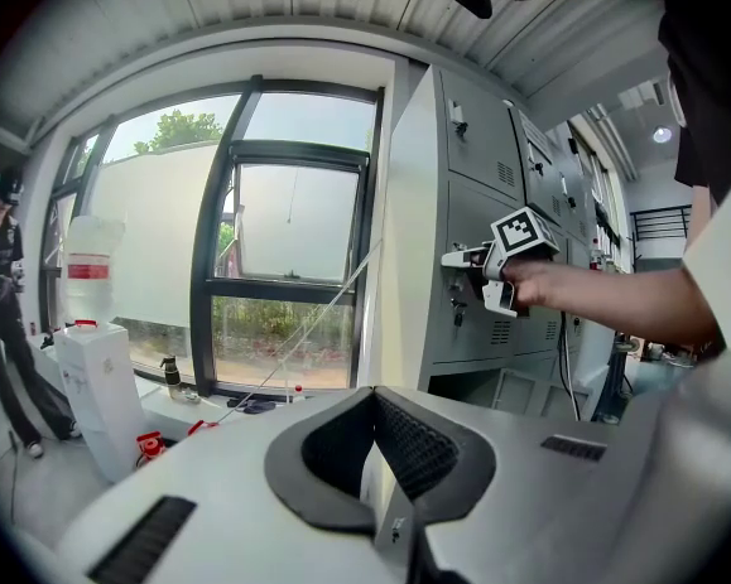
From this vantage point, how far off is the spot at (272,230)? I need it in centimeters. Format: JSON
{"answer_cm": 101.7}
Judging from the image, how far is the spot at (392,122) from the spot at (493,194)? I need it in centimeters. Format: JSON
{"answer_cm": 73.8}
Order the spot at (392,122) and the spot at (493,194) by distance to the camera: which is closest? Format: JSON
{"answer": "spot at (493,194)"}
Between the spot at (272,230) and the spot at (480,186), how far is it? I need it in centimeters. Format: JSON
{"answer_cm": 103.5}
